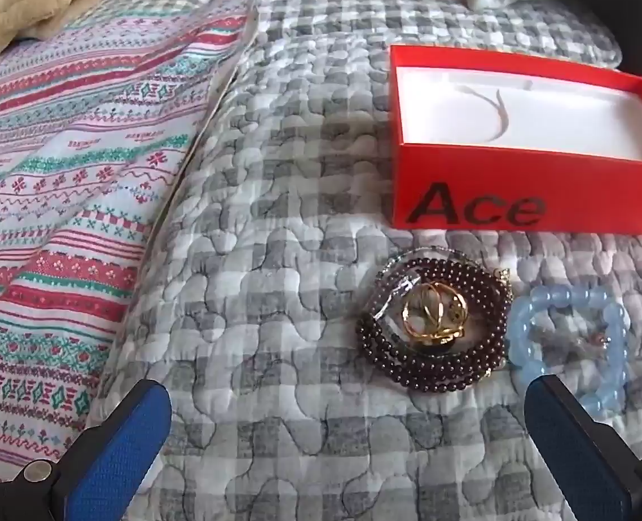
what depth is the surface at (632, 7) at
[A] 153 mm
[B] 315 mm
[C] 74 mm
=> [B]
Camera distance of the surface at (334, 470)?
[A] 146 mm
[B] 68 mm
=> [A]
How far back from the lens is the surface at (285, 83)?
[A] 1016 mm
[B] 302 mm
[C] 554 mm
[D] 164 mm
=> [B]
